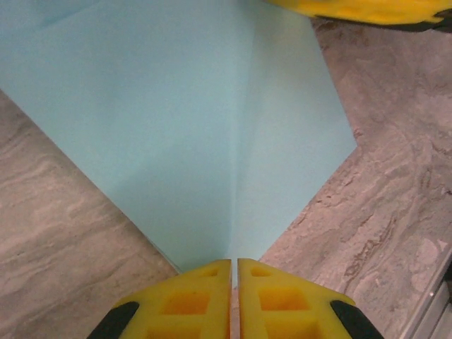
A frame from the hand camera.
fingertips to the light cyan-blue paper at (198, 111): 5.5 centimeters
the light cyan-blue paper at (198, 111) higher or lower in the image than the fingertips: higher
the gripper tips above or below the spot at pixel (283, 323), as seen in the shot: above
